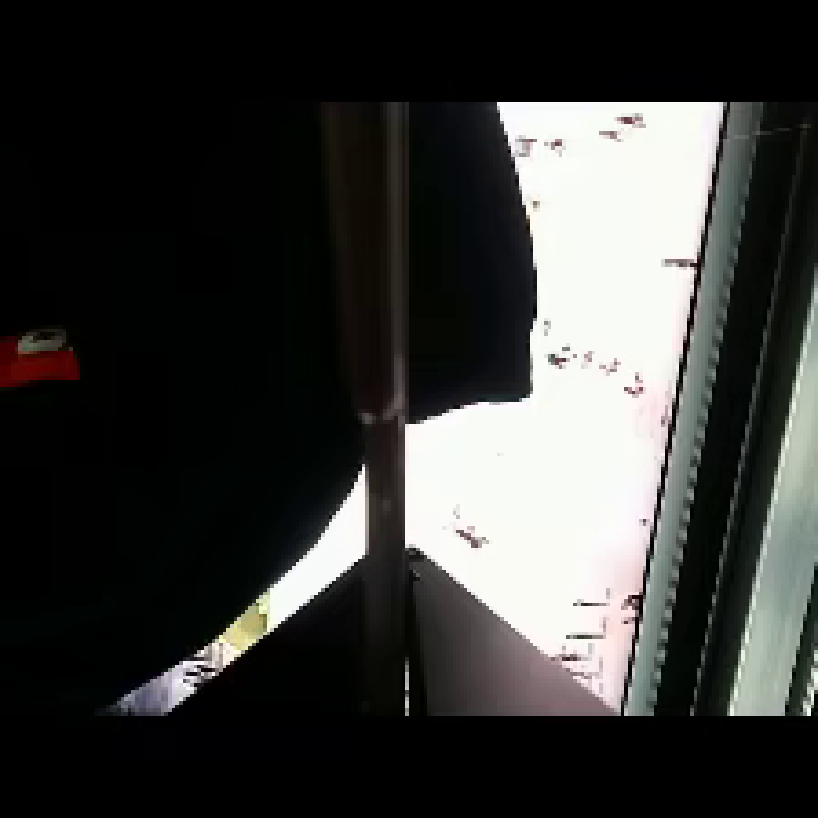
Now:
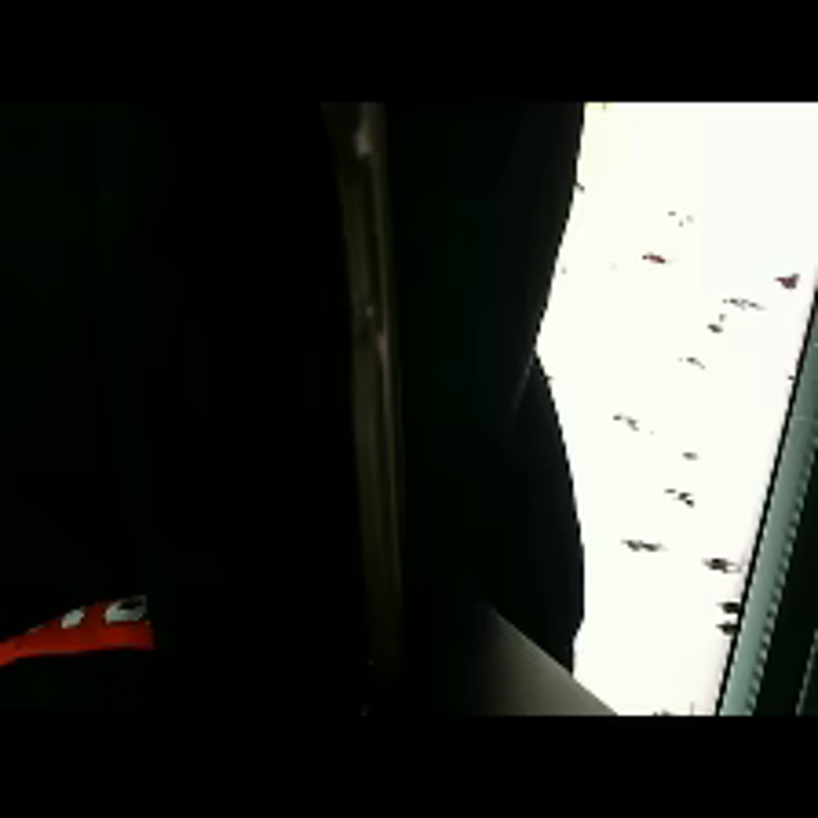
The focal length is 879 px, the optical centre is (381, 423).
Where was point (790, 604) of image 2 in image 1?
[748, 264]
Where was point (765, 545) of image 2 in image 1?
[720, 205]
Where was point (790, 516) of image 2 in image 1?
[745, 170]
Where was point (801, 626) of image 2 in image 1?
[760, 286]
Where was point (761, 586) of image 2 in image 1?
[718, 249]
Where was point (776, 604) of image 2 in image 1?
[734, 266]
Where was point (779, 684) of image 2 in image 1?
[740, 349]
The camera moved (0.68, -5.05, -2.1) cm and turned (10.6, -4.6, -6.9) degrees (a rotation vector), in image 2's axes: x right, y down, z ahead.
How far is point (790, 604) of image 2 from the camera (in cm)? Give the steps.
Match in image 1: (748, 264)
Lens distortion: small
With the camera's turn undone = (748, 264) rotated by (-10.6, 4.6, 6.9) degrees = (836, 476)
Shift in y = 476 - 604 = -128 px
Pixels from centre = 476 - 423 = 53 px
Depth = (focal length × move down - pixels from centre × move ahead) / shift = (879 × (-5.05) - 53 × (-2.1)) / (-128) = (-4438.95 - (-111.3)) / (-128) = -4327.65 / (-128) = 33.8 cm
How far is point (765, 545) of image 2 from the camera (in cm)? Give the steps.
Match in image 1: (720, 205)
Lens distortion: small
With the camera's turn undone = (720, 205) rotated by (-10.6, 4.6, 6.9) degrees = (809, 413)
Shift in y = 413 - 545 = -132 px
Pixels from centre = 413 - 423 = -10 px
Depth = (focal length × move down - pixels from centre × move ahead) / shift = (879 × (-5.05) - (-10) × (-2.1)) / (-132) = (-4438.95 - 21) / (-132) = -4459.95 / (-132) = 33.8 cm
